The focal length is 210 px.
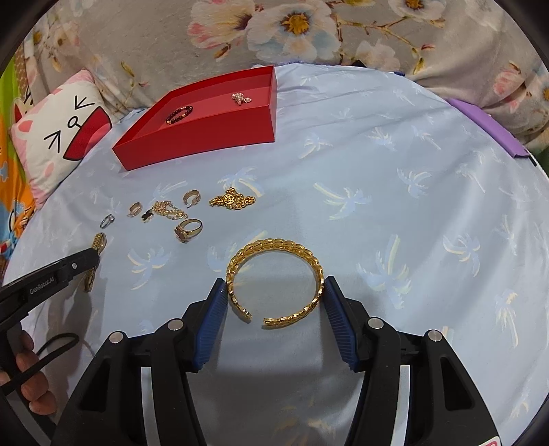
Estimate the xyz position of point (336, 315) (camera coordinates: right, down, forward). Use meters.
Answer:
(0.029, 0.040, 0.093)

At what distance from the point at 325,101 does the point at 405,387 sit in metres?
0.376

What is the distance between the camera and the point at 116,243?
173 mm

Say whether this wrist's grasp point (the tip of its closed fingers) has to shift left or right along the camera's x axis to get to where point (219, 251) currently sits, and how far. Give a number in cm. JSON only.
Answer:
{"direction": "left", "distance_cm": 4.3}

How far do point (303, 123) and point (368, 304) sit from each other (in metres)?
0.244

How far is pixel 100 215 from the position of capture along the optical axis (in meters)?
0.209

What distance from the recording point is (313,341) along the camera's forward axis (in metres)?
0.106

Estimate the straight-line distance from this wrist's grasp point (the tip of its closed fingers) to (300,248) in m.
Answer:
0.030

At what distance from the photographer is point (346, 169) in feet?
0.630

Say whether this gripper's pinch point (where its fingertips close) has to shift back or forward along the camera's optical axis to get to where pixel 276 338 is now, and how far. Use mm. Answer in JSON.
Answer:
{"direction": "back", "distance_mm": 19}

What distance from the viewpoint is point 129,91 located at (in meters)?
0.434

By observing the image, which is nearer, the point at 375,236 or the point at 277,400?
the point at 277,400

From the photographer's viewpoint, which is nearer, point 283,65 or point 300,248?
point 300,248

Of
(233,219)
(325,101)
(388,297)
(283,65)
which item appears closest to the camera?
(388,297)

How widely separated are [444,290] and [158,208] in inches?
10.16

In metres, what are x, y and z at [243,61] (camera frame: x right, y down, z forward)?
(-0.086, -0.440, 0.418)

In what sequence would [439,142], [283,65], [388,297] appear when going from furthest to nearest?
1. [283,65]
2. [439,142]
3. [388,297]

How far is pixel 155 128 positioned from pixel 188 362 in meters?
0.421

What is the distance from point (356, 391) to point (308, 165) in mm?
193

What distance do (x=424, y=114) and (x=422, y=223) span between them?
0.275 meters

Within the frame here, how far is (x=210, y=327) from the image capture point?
8.5 cm

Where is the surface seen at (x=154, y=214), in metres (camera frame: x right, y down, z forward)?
(-0.123, -0.016, 0.189)

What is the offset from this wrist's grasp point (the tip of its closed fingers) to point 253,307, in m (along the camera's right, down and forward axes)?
(-0.015, 0.010, -0.006)

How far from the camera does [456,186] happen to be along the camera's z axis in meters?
0.160

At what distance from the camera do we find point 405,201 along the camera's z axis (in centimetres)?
15.8

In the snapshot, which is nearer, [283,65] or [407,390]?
[407,390]

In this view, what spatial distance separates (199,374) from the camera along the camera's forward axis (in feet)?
0.324
